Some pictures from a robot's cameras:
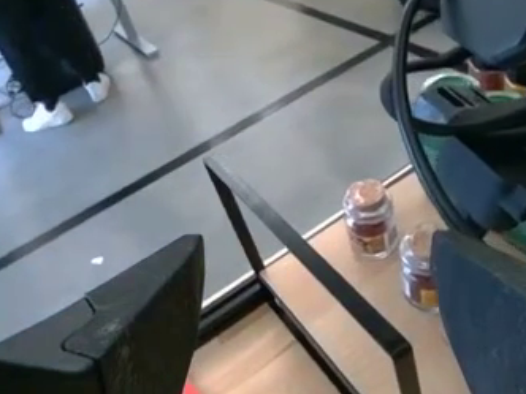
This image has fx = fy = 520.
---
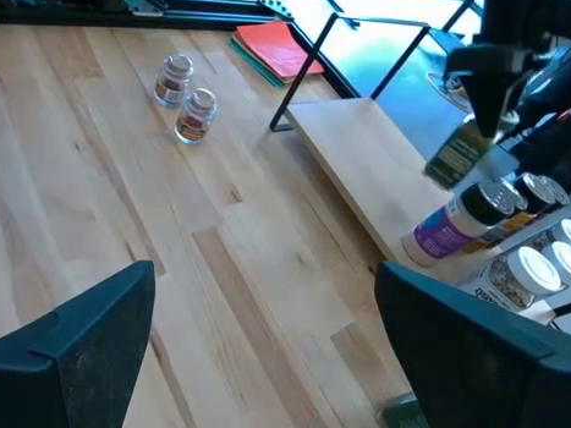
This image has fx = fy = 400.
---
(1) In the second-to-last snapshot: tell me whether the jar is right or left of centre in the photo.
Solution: right
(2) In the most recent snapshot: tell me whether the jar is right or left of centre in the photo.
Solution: left
